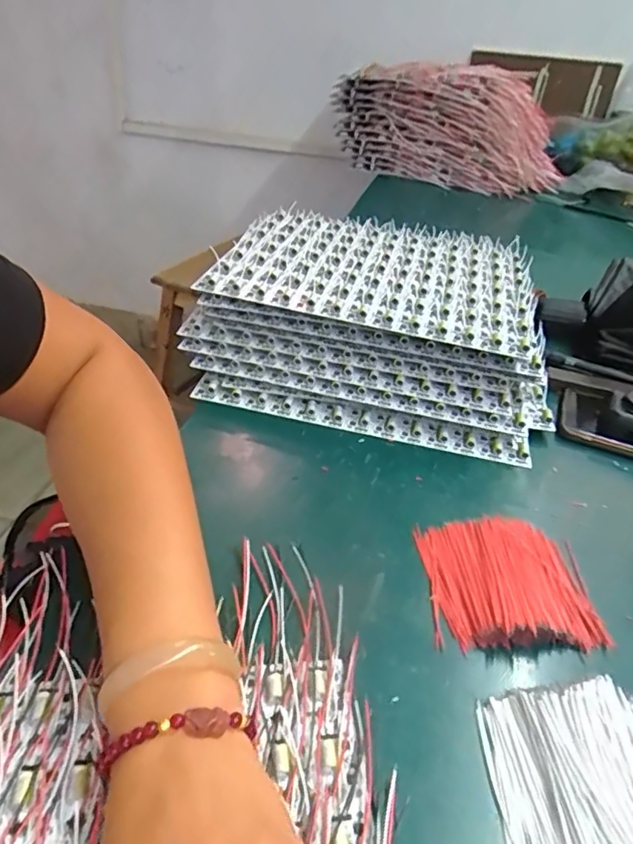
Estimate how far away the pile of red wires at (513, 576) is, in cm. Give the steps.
Edges: (435, 637), (612, 638)
True span ~ 11.3 cm
Span in the image = sqrt((612 - 435)**2 + (638 - 637)**2) = 177 px
Focal length ~ 570 px
Depth = focal length * true span / span in the image = 570 * 11.3 / 177 = 36.4 cm
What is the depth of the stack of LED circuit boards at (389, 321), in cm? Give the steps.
Edges: (178, 335), (551, 411)
True span ~ 38.8 cm
Span in the image = sqrt((551 - 178)**2 + (411 - 335)**2) = 381 px
Depth = focal length * true span / span in the image = 570 * 38.8 / 381 = 58.0 cm
